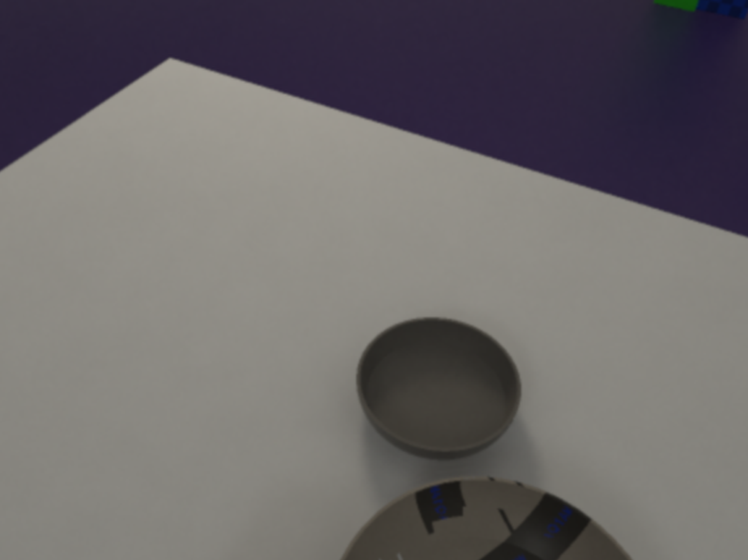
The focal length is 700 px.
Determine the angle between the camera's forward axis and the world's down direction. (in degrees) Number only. 44
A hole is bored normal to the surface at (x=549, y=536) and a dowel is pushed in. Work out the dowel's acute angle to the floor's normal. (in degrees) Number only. 49
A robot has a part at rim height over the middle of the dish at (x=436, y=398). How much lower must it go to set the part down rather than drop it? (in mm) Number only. 10
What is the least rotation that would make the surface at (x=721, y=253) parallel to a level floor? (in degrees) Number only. 0
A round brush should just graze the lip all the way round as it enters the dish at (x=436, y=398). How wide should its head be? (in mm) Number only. 57
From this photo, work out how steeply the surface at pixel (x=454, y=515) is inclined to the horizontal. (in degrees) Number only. 49
